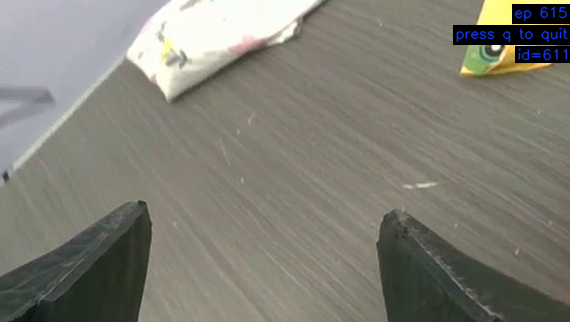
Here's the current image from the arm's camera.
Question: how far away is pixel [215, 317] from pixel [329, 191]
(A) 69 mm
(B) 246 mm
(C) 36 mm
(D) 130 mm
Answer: D

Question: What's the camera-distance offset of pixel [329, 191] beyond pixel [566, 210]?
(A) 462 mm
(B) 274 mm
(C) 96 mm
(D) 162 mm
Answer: C

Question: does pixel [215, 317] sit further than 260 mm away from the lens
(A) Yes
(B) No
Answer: A

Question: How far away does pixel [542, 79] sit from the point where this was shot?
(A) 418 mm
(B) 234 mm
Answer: A

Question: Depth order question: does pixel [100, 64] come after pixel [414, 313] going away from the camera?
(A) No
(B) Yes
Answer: B

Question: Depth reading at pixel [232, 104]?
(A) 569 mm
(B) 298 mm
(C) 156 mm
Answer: A

